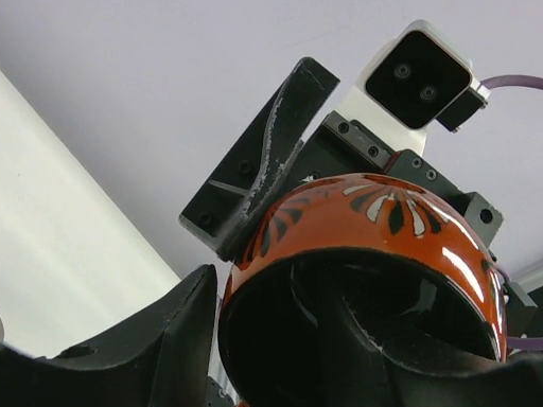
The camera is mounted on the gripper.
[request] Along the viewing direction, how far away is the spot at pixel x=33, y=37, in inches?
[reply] 25.6 inches
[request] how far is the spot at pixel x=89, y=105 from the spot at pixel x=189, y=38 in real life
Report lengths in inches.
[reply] 7.9 inches
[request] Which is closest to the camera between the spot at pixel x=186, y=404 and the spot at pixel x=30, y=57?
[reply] the spot at pixel x=186, y=404
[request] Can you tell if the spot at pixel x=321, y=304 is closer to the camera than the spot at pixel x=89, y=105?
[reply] yes
